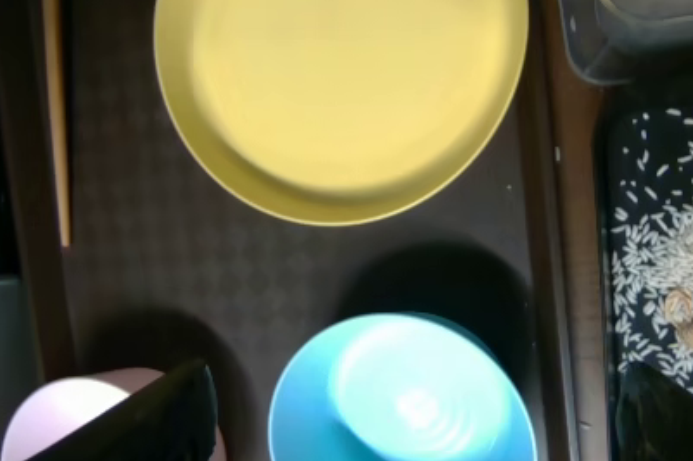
Is the yellow plate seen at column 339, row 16 positioned less than 95 millimetres from the arm's fingertips? True or false?
False.
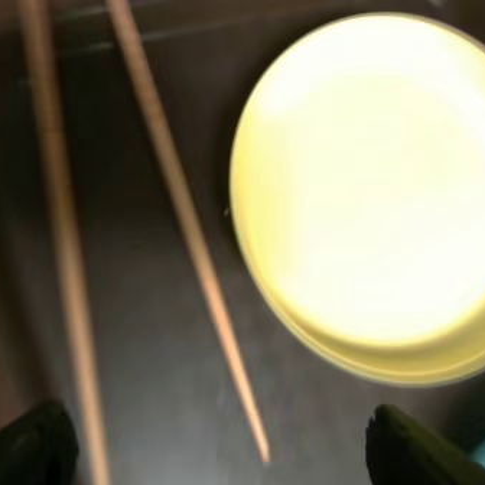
Is the thin wooden chopstick seen at column 54, row 130 positioned less than 100 millimetres from the arm's fingertips? True or false?
False.
